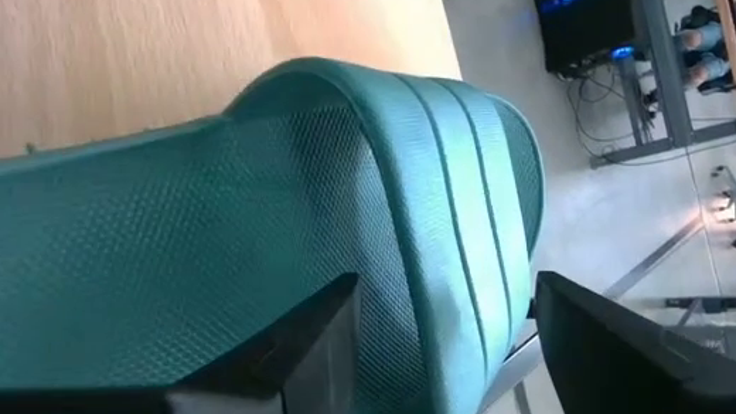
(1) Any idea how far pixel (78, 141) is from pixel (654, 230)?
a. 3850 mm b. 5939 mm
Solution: a. 3850 mm
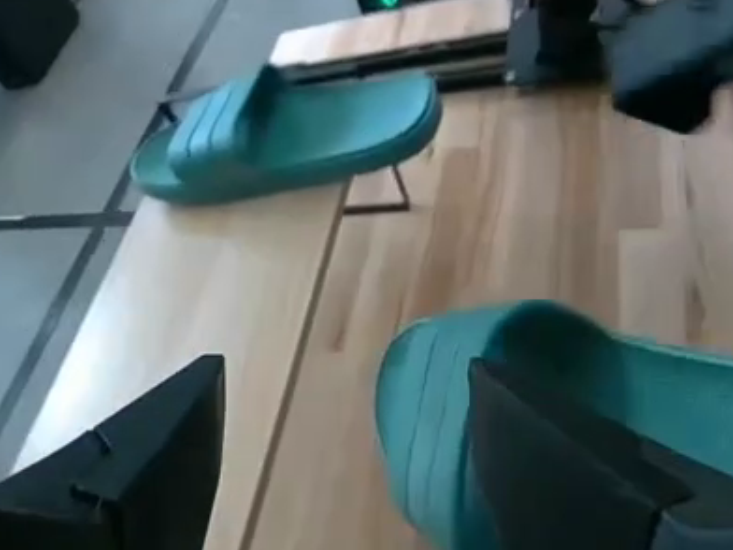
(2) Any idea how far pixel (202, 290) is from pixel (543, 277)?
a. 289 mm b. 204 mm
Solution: a. 289 mm
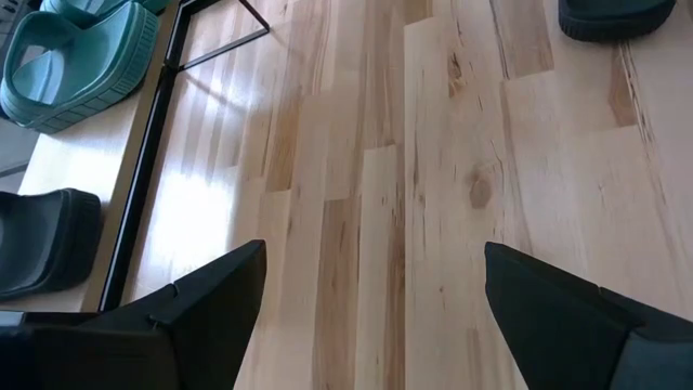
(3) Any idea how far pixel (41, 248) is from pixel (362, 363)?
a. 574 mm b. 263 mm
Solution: b. 263 mm
